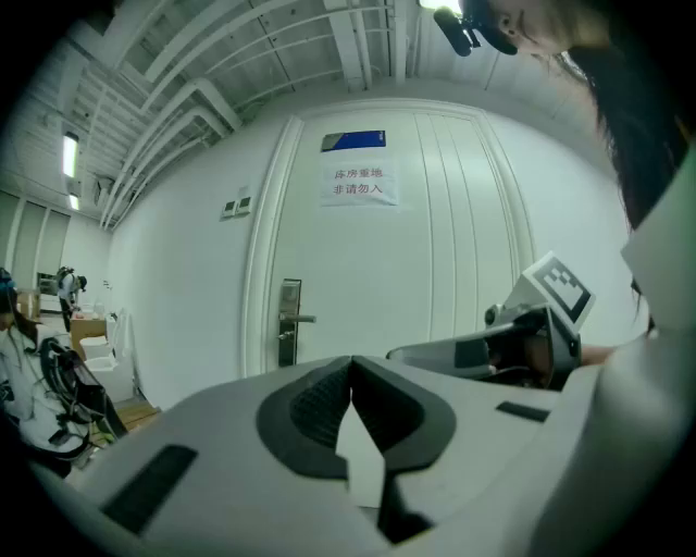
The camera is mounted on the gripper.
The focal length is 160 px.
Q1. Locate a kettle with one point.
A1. This photo doesn't show any kettle.

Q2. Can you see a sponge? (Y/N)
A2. N.

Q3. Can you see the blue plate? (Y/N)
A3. Y.

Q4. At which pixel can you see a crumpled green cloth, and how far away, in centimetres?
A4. This photo doesn't show any crumpled green cloth.

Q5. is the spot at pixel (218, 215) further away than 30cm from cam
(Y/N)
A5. Y.

